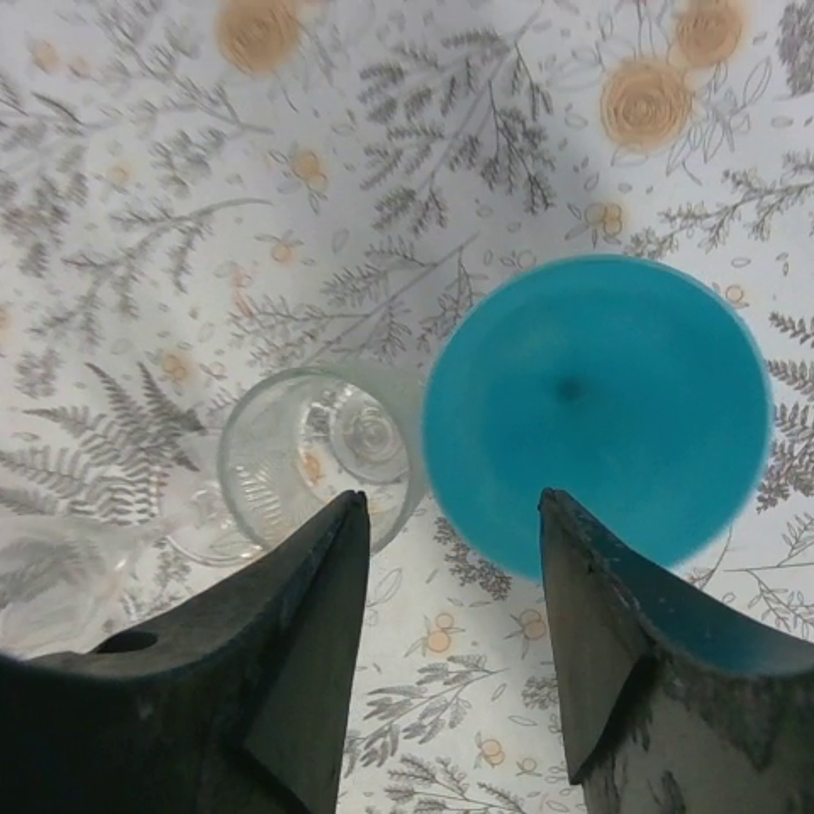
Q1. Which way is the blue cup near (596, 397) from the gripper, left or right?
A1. right

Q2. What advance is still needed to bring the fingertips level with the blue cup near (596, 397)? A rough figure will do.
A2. 0.04 meters

